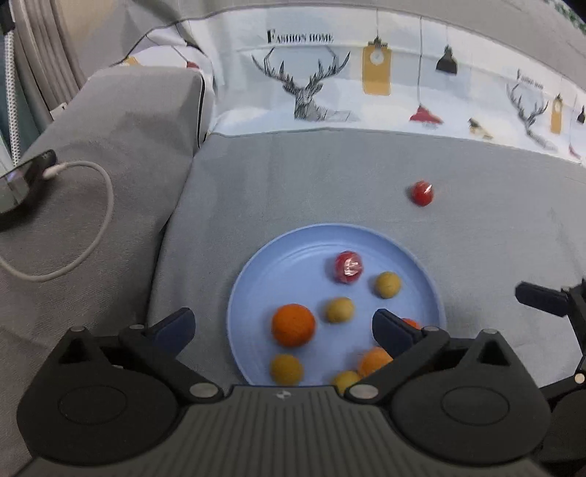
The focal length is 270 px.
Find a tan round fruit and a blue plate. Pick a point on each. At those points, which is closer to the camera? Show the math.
Tan round fruit: at (340, 308), depth ~ 23.7 cm
Blue plate: at (292, 269), depth ~ 27.5 cm
Depths: 23.7 < 27.5
Closer: tan round fruit
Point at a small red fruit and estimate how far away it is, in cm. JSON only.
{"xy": [422, 192], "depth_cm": 33.2}
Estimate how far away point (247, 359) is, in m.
0.213
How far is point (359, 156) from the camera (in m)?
0.401
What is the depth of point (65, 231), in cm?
14.9
